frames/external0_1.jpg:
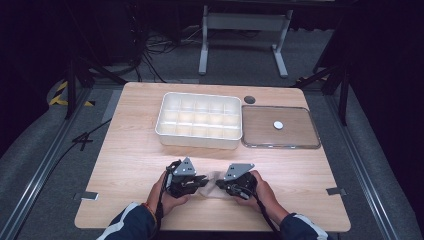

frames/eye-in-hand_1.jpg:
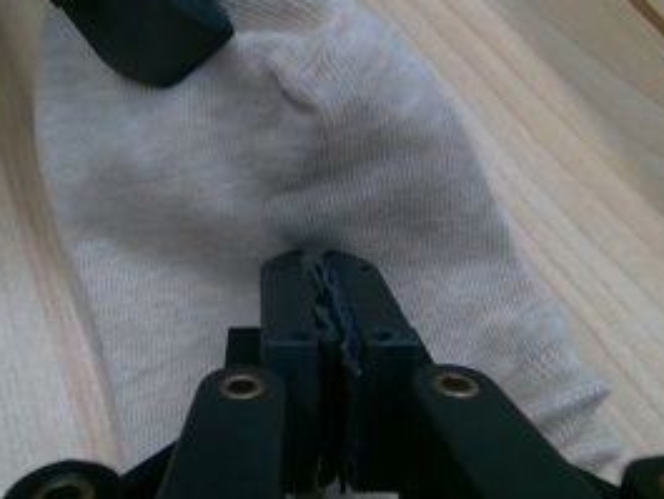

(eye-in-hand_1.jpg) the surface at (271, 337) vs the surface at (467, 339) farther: the surface at (467, 339)
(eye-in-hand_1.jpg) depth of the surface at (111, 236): 9.8 cm
